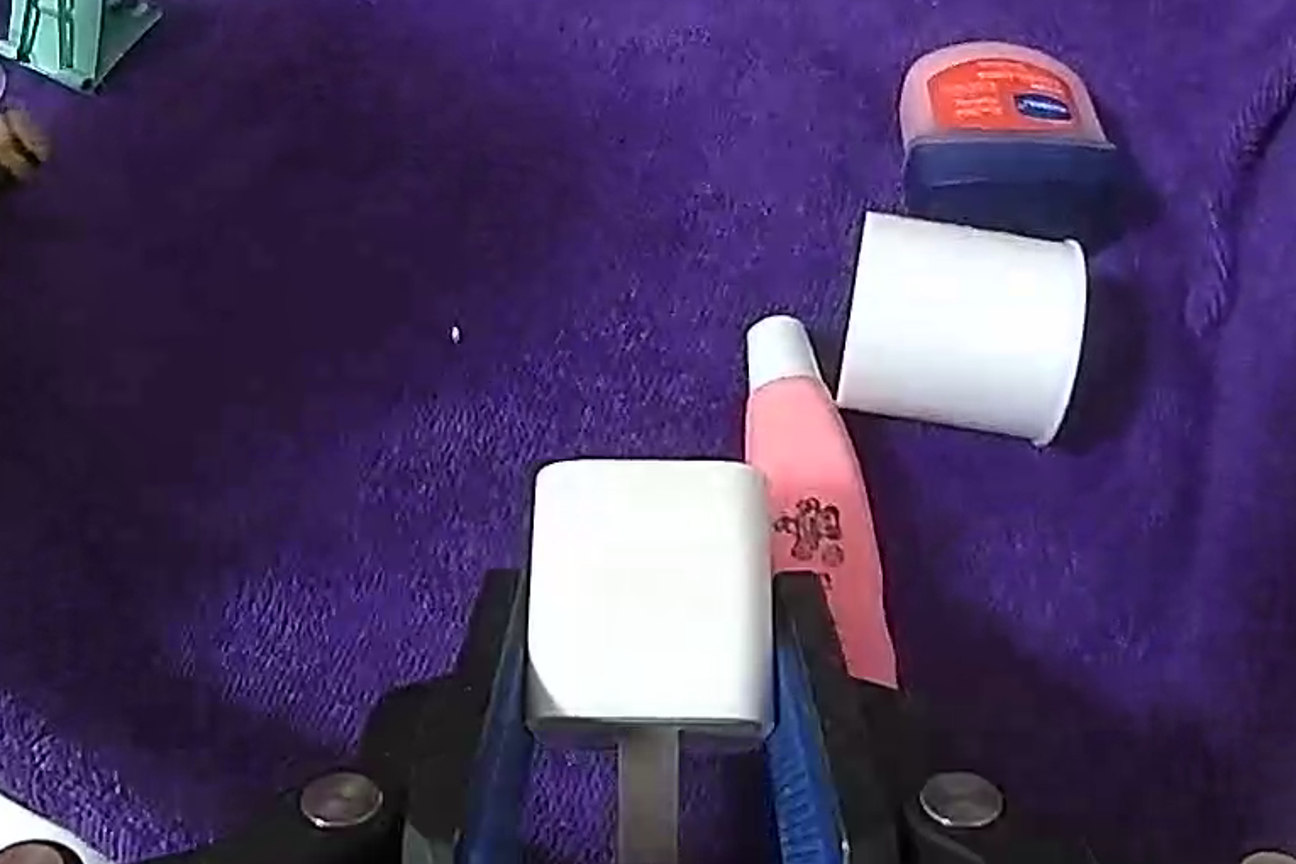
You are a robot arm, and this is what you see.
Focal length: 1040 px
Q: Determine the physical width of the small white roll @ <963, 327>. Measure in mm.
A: 31 mm.
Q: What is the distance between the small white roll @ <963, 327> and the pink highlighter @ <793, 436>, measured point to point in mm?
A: 27 mm.
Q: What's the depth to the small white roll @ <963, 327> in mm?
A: 131 mm.
